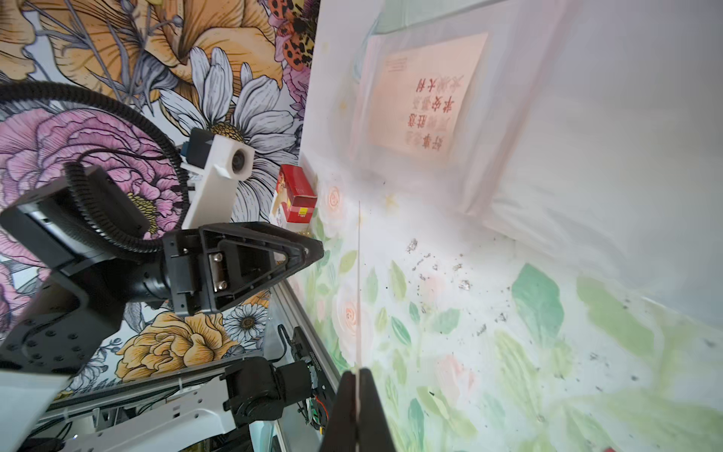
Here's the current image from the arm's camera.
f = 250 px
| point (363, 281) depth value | 353 millimetres |
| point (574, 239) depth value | 154 millimetres |
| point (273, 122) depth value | 551 millimetres |
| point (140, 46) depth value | 414 millimetres |
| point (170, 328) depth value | 602 millimetres |
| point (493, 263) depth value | 206 millimetres |
